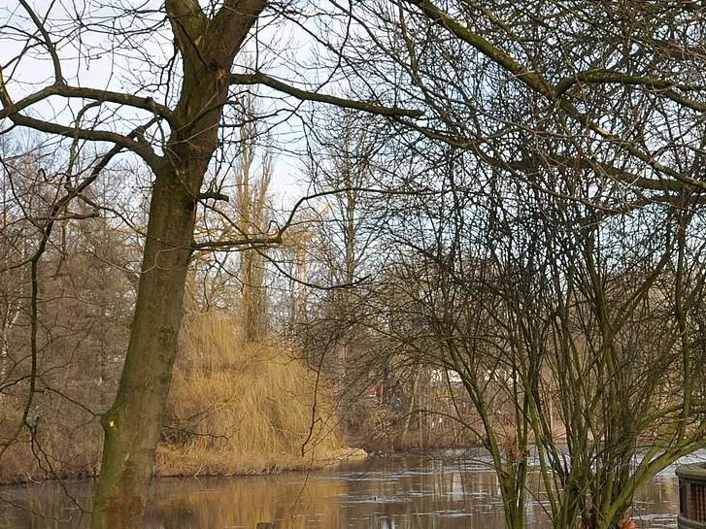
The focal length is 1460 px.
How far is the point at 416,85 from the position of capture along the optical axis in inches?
284

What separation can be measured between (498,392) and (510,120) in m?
4.19

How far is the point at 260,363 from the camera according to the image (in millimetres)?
36025

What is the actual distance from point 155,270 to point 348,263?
9.36 ft

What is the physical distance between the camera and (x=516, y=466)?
10653 millimetres

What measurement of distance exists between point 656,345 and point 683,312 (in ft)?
1.29

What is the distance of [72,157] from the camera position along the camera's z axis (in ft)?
25.9

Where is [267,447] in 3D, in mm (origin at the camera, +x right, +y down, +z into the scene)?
(-2137, 4659, 37094)

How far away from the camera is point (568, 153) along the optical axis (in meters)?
7.73

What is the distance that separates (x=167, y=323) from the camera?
779cm

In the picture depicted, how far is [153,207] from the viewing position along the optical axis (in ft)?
25.6

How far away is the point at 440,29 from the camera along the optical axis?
753 centimetres

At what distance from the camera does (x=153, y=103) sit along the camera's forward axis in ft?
24.3

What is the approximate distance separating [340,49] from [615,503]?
4534 mm

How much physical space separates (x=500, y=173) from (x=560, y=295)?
1171 millimetres

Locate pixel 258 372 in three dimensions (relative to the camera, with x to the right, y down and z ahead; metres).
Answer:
(-2.31, 2.70, 36.58)

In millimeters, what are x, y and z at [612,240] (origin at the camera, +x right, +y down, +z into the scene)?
(1884, -178, 10500)

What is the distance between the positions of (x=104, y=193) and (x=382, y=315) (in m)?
2.34
